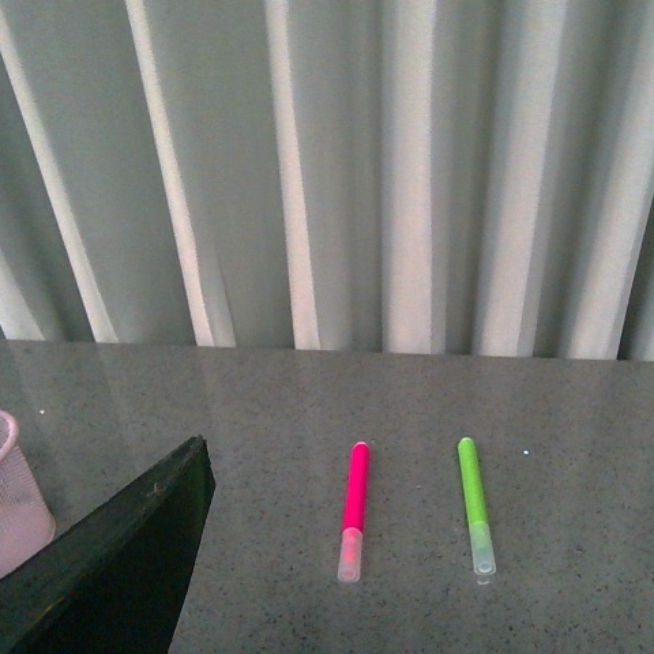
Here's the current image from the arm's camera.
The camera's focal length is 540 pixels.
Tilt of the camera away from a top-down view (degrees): 62 deg
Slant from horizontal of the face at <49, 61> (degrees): 85 deg
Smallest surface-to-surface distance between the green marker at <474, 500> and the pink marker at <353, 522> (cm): 7.9 cm
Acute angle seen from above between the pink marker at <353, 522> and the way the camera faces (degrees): 9 deg
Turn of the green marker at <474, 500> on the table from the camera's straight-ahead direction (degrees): 8 deg
